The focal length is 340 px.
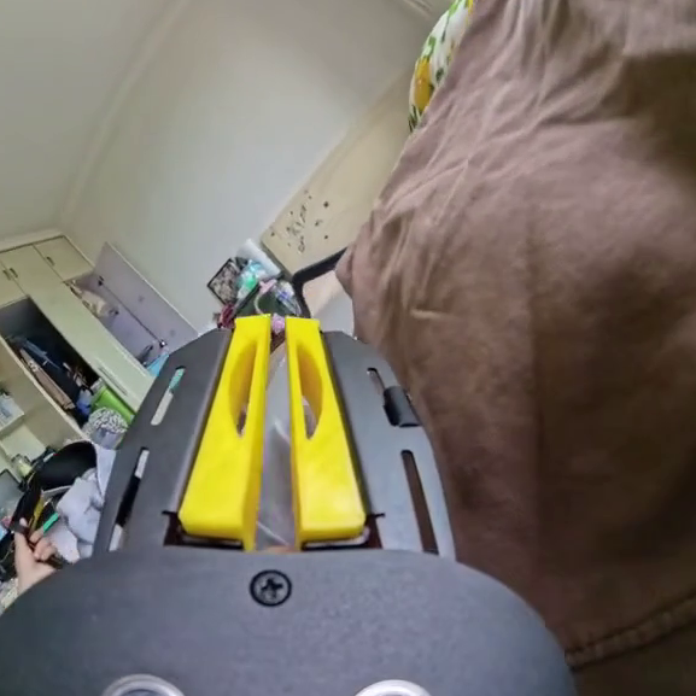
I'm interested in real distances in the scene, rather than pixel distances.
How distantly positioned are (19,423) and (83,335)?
1094 mm

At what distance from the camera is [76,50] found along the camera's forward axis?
135.0cm

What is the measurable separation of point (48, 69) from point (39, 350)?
2437 mm

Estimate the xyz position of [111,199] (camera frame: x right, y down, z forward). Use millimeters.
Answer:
(-2350, -1515, 2639)

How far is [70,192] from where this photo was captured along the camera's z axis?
8.384ft

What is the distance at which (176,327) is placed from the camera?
3.25 m

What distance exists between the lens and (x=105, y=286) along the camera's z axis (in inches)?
120.65

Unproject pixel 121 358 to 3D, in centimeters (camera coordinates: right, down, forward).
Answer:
(-217.2, 13.3, 276.6)

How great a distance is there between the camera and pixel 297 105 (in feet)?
7.39

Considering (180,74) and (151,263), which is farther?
(151,263)

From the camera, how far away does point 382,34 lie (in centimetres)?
193.5

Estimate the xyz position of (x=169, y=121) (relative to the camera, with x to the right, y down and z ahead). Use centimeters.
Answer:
(-151.9, -205.0, 230.4)

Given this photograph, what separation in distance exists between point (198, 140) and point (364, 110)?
57.59 inches

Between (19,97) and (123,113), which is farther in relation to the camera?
(123,113)

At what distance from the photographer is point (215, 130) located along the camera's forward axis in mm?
2365

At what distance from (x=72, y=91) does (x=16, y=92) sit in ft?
1.85

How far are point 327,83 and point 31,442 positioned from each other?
4111 mm

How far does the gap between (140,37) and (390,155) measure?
2.45m

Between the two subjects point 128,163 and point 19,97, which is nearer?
point 19,97

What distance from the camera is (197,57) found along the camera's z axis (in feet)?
6.66

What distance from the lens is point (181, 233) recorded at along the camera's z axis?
9.169ft
